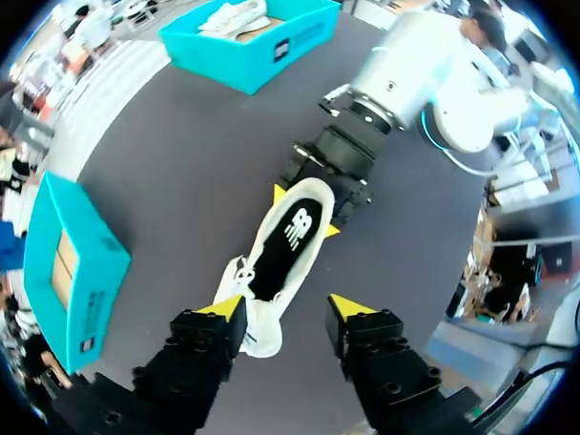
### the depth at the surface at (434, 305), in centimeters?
about 33.5 cm

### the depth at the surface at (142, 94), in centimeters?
about 35.6 cm

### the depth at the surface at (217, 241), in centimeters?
about 32.5 cm

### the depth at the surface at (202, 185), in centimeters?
about 33.6 cm

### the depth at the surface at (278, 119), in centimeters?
about 36.5 cm

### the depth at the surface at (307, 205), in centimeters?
about 30.5 cm

